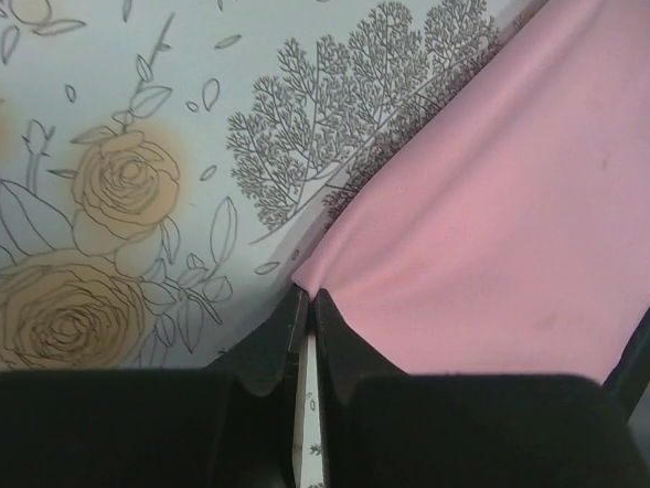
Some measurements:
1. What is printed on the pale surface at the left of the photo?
It has outlined roses with orange-tan shading, along with leaves and stems.
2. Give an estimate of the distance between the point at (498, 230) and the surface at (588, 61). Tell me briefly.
Around 0.096 m.
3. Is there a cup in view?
No, there is no cup in view.
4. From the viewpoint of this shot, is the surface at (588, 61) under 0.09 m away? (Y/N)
N
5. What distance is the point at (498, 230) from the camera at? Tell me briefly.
0.201 m from the camera.
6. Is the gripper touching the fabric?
Yes, at its corner.
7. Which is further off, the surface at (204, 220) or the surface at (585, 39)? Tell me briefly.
Farther: the surface at (585, 39)
